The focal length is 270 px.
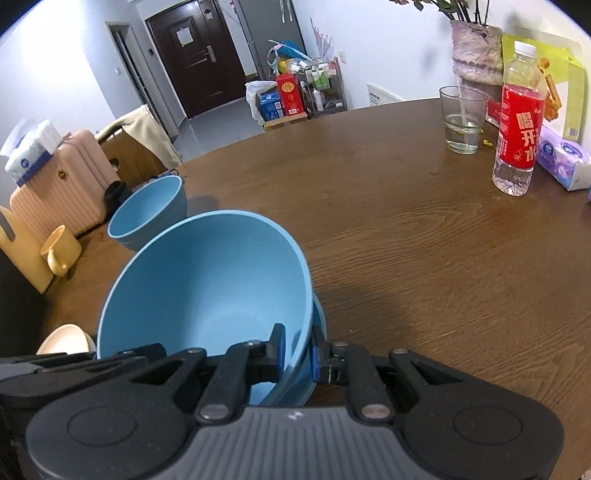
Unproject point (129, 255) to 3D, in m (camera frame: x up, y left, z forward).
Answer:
(0.019, 0.313, 0.445)

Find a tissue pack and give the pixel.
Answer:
[562,163]

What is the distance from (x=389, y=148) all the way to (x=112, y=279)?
55.9 cm

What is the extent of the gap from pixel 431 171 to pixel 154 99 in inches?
174.73

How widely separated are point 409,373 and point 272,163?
50.3cm

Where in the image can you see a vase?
(477, 48)

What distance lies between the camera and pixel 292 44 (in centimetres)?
203.1

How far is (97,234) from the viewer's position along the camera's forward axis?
0.556 metres

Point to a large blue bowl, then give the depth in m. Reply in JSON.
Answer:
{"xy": [207, 288], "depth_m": 0.205}

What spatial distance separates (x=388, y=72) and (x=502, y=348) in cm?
131.8

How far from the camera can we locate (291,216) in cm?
38.8

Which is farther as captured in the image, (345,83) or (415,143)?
(345,83)

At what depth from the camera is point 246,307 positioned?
0.664 ft

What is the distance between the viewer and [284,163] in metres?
0.499

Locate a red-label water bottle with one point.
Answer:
(517, 140)

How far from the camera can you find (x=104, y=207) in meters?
0.552

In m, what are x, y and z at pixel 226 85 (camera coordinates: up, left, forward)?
(3.135, 1.219, 3.906)

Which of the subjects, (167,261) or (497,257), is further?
(497,257)

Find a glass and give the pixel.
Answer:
(462,122)

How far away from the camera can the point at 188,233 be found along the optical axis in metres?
0.186

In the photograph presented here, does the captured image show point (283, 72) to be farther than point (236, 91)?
No

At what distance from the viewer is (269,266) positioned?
18.4 centimetres
